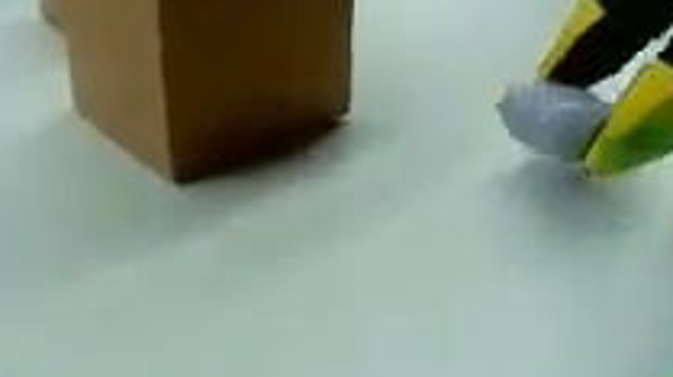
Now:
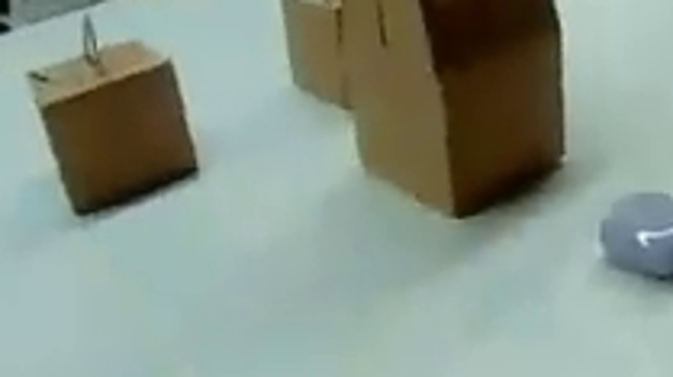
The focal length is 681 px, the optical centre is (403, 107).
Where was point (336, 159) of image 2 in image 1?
[49, 99]
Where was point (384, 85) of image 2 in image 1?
out of view
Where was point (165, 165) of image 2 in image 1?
out of view
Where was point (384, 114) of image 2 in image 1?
[100, 34]
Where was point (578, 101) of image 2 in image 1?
[380, 57]
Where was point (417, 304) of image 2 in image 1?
[82, 303]
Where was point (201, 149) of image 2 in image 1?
out of view
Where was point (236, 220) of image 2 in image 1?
out of view
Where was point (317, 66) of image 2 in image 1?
out of view
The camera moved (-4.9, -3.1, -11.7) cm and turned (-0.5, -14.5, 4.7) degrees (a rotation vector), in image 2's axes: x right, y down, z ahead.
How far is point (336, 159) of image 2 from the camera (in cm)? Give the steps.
In image 1: (49, 99)
Lens distortion: too large to triangulate
Depth by eye ≈ 46.6 cm
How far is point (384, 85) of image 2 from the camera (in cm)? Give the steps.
In image 1: out of view, so can't triangulate
Depth by eye ≈ 39.3 cm
